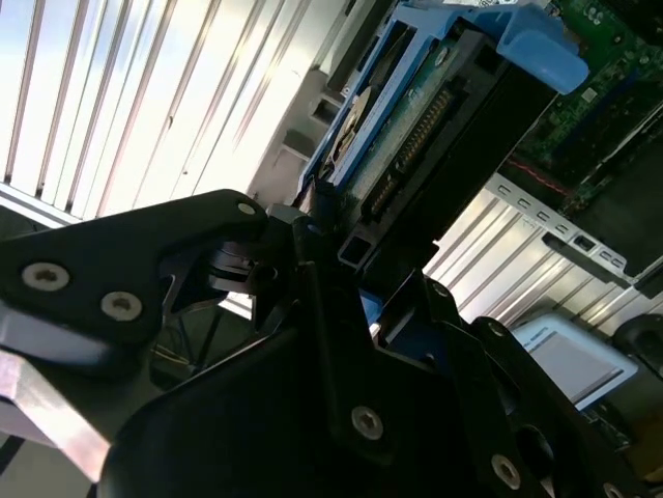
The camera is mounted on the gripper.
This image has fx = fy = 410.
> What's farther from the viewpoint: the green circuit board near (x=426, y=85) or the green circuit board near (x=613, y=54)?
the green circuit board near (x=613, y=54)
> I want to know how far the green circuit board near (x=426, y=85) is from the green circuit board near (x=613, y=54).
0.422 metres
